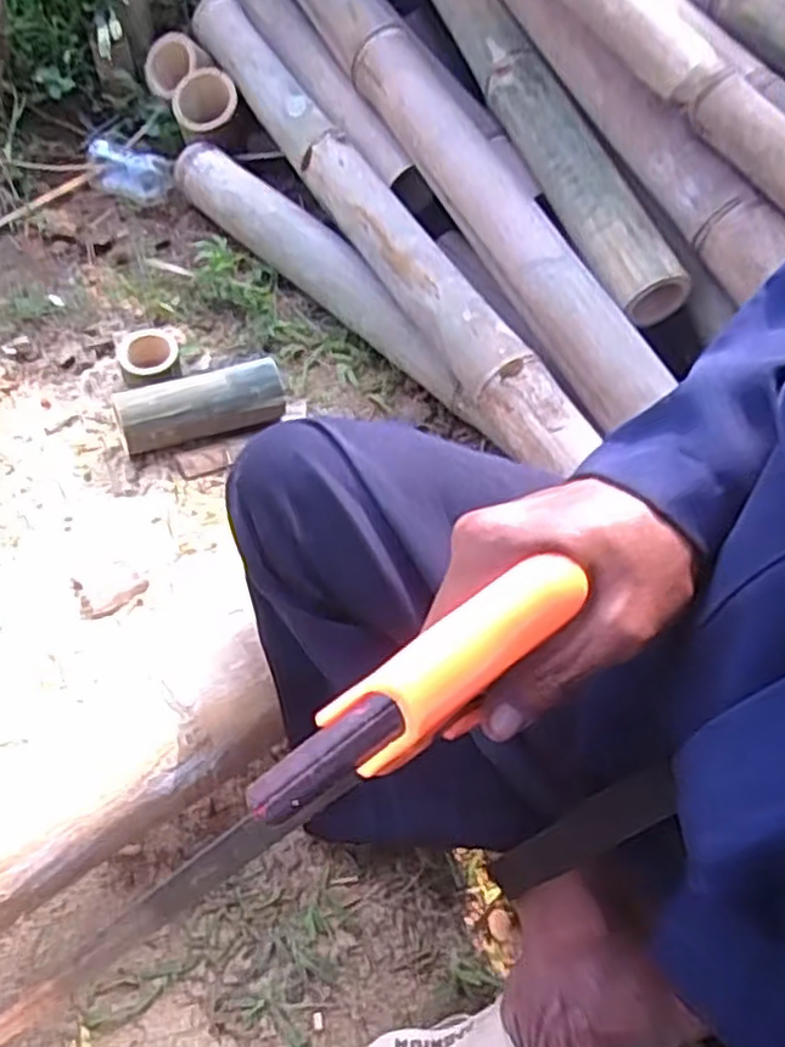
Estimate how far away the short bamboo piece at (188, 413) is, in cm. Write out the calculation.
Edges: (118, 427), (285, 385)
Actual size ≈ 17.5 cm
Size in the image = √((285 − 118)² + (427 − 385)²) = 172 px
Focal length ≈ 810 px
Depth = focal length × actual size ÷ size in the image = 810 × 17.5 ÷ 172 = 82.4 cm
